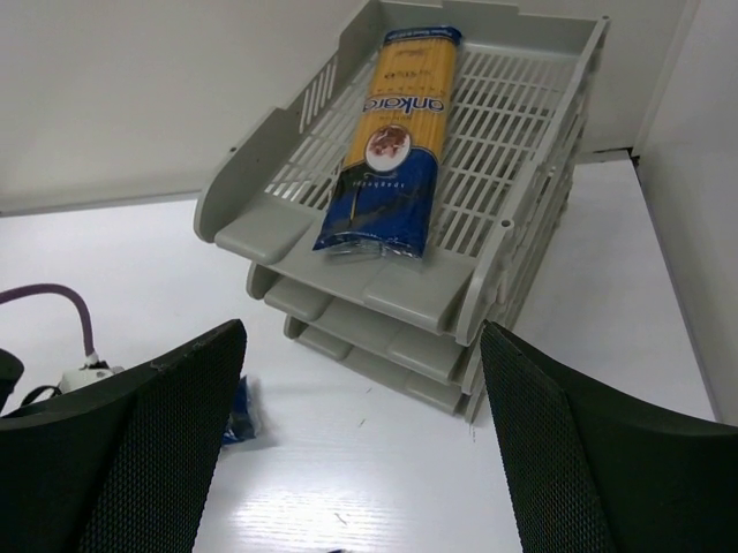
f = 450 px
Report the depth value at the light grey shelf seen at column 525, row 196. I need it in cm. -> 30.4 centimetres.
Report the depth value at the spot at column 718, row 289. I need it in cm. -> 45.1 centimetres.
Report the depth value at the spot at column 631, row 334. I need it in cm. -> 49.9 centimetres.
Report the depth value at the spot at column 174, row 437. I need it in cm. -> 9.9 centimetres.
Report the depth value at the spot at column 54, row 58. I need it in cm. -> 56.7 centimetres.
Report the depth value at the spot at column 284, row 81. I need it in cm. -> 58.3 centimetres.
